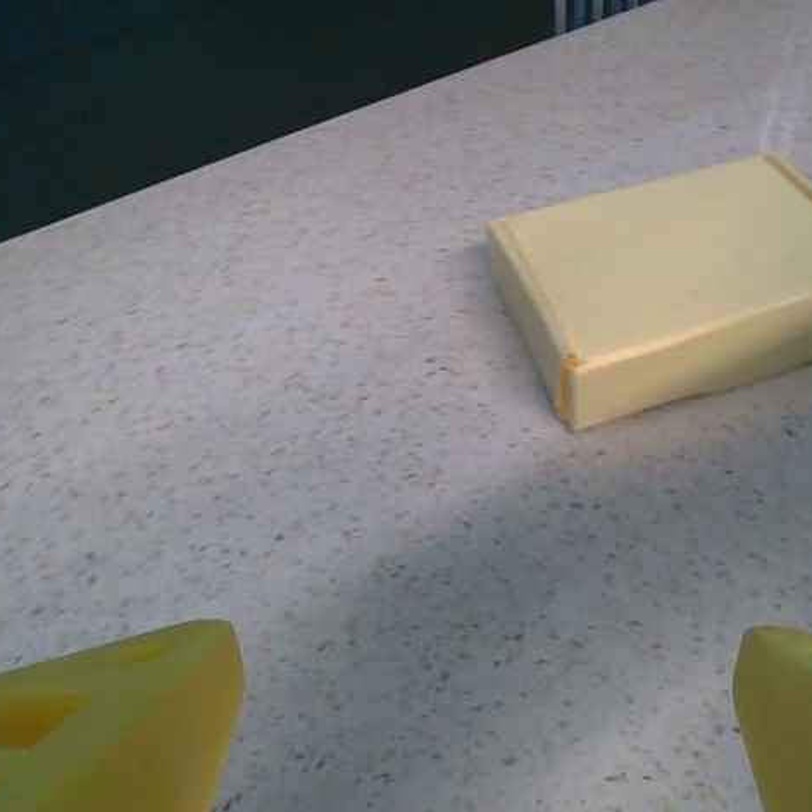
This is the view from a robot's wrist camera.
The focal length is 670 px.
the tan box at 721,276 forward offset from the gripper tips along the approach axis	217 mm
side shift to align with the tan box at 721,276	Right: 99 mm
